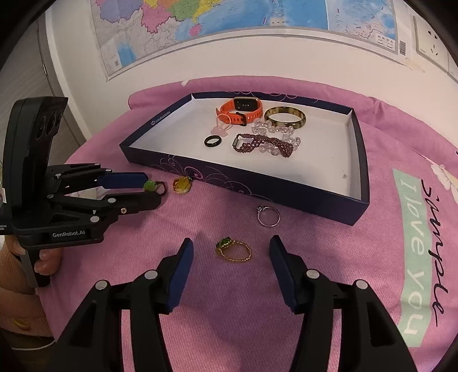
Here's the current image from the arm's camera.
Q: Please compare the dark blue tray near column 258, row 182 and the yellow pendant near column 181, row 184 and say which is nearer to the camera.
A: dark blue tray
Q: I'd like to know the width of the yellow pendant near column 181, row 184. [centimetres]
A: 2.1
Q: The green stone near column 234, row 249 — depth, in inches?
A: 5.0
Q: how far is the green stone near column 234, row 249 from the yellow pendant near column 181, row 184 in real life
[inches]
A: 3.3
